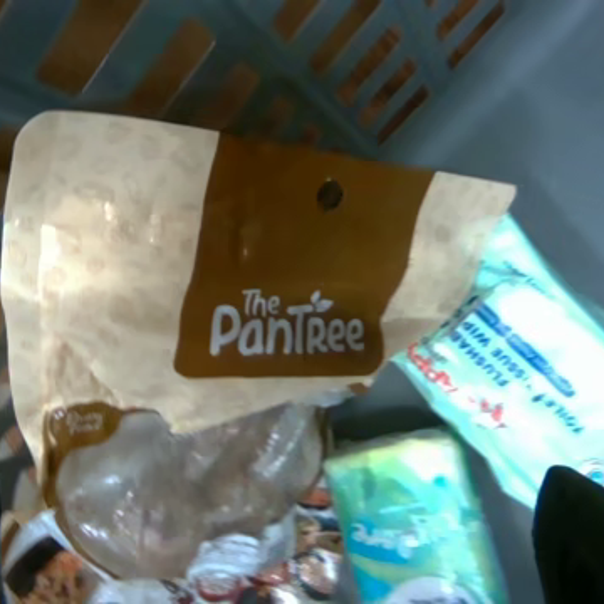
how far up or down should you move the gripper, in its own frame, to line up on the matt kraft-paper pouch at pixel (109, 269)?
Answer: 2.0 centimetres up
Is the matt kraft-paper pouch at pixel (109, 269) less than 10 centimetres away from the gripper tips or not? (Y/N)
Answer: Y
